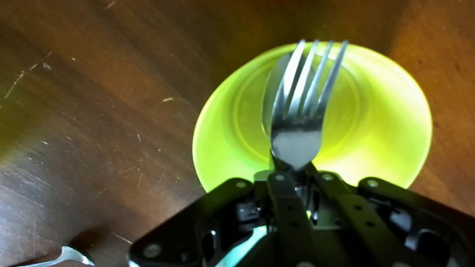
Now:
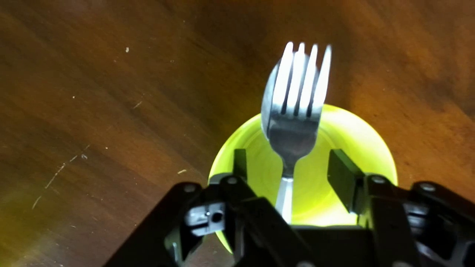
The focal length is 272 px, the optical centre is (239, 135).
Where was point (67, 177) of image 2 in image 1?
[29, 88]
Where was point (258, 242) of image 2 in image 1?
on the gripper
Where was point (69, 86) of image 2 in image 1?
out of view
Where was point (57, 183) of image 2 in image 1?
[18, 94]
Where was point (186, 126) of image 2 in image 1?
[175, 44]
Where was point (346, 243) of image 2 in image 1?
on the gripper
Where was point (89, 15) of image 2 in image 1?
out of view
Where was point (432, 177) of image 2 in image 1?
[459, 142]
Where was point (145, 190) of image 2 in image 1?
[124, 114]
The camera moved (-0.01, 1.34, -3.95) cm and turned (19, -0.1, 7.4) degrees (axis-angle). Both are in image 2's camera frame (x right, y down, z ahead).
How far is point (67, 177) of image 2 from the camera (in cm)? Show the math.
Same point in image 1: (29, 88)
Lens distortion: small
With the camera's turn undone = (29, 88) rotated by (-19, 0.1, -7.4) degrees = (28, 207)
Shift in x = 28 − 67 = -39 px
Pixels from centre = 28 − 239 = -211 px
Depth = (focal length × move right − pixels from centre × move ahead) ÷ shift = (272 × (-0.01) − (-211) × (-3.95)) ÷ (-39) = (-2.72 − 833.45) ÷ (-39) = -836.17 ÷ (-39) = 21.4 cm
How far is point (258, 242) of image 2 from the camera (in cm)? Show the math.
Same point in image 1: it moves with the camera, so can't triangulate
Depth ≈ 8.3 cm
